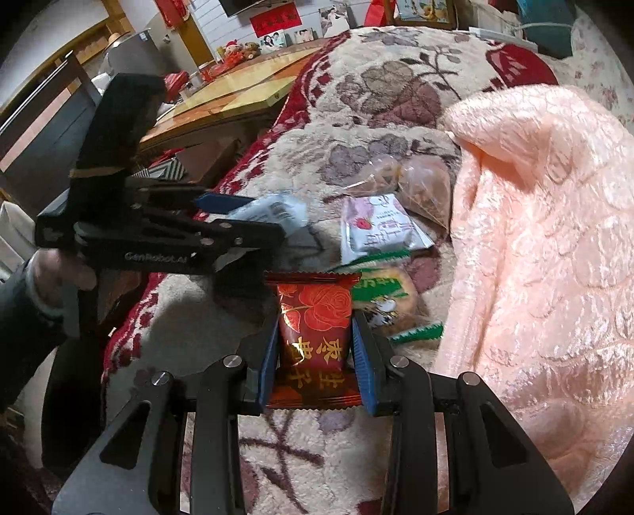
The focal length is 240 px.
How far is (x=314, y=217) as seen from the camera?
9.12 inches

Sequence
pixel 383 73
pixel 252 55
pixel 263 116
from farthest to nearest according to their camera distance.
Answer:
pixel 252 55 > pixel 263 116 > pixel 383 73

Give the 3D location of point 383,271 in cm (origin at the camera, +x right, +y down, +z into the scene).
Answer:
(4.8, 0.9, 16.5)

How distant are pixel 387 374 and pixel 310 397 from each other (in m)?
0.036

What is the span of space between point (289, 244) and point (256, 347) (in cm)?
14.0

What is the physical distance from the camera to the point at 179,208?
18.0 cm

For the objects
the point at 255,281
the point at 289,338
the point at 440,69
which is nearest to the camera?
the point at 289,338

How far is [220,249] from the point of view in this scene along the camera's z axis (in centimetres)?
13.5

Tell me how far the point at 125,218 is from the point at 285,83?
0.576 metres

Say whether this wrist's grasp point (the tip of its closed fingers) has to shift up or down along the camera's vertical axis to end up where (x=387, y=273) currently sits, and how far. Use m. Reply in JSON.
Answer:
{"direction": "up", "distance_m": 0.027}

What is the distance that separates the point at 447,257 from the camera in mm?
182

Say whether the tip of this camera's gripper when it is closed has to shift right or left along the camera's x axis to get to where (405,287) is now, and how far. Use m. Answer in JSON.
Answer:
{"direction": "right", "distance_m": 0.059}

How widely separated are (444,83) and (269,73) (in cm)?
66.3

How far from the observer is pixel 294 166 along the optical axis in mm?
288

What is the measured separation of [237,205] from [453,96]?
327mm

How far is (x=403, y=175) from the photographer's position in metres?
0.193

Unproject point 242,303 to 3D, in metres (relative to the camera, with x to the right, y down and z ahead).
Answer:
(-0.060, 0.037, 0.194)

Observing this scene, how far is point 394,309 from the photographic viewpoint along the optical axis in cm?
13.8

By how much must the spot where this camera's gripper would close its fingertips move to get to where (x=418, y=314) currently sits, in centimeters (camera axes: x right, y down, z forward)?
(6.7, 0.0, 1.8)

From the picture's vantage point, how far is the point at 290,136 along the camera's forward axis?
34.0cm

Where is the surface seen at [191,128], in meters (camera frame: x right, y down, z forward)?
(-0.404, -0.430, 0.644)

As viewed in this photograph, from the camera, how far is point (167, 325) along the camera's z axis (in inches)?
8.36

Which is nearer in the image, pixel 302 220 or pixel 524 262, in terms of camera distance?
pixel 524 262

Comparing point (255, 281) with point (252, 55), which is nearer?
point (255, 281)

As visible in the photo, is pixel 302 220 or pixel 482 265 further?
pixel 302 220

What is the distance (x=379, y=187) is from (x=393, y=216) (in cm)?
3.1

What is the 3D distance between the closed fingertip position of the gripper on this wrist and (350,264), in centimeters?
6.2
